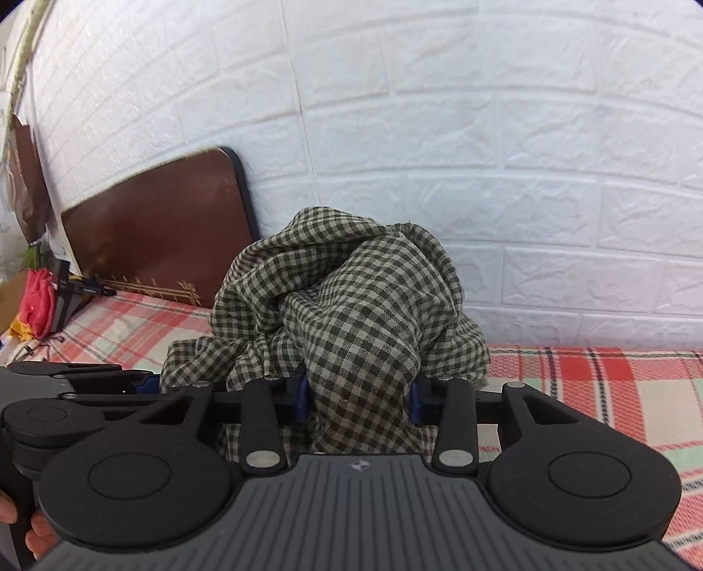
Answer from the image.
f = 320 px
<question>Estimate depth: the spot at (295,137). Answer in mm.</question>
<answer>Approximately 333 mm.</answer>
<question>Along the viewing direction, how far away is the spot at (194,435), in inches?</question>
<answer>2.3 in or so.</answer>
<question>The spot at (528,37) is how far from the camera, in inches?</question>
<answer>I'd say 7.7 in.</answer>
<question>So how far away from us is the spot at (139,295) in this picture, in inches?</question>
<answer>24.2 in, roughly.</answer>
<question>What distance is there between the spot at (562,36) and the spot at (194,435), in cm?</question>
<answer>Roughly 34.6 cm in a straight line.</answer>
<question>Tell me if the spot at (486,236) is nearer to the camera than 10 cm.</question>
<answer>no</answer>
